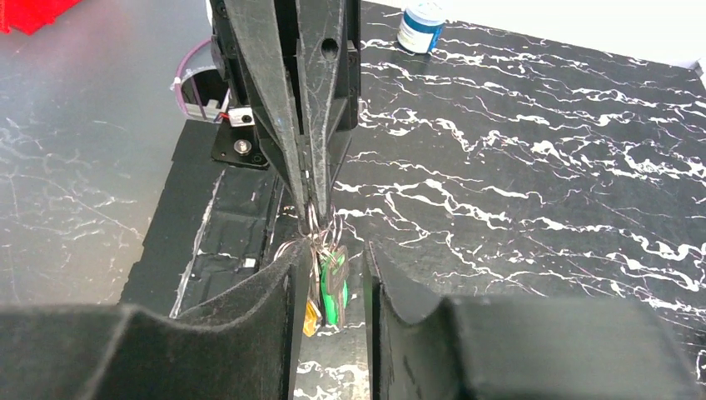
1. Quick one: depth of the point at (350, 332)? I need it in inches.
14.2 in
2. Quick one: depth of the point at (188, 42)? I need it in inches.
20.2 in
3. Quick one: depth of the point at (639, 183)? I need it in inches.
20.3 in
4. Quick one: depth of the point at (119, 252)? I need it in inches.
14.3 in
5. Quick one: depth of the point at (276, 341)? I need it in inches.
3.6 in
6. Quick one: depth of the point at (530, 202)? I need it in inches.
18.5 in
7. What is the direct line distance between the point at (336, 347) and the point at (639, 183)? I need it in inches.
19.3 in
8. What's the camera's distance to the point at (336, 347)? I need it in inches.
13.9 in
